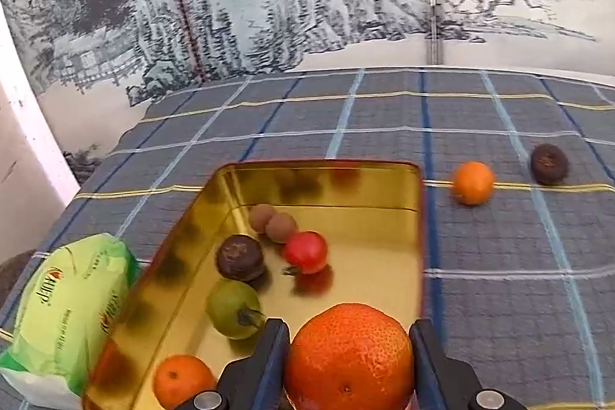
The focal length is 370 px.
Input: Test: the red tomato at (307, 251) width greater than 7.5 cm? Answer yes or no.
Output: No
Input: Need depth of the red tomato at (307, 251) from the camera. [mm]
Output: Close to 256 mm.
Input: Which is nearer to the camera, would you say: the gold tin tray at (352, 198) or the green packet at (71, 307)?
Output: Pretty sure it's the green packet.
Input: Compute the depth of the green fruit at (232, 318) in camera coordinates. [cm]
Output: Somewhere near 21.4 cm.
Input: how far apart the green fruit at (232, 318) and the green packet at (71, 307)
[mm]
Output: About 117 mm, straight-line.
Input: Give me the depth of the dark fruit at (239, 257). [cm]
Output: The camera is 26.1 cm from the dark fruit at (239, 257).
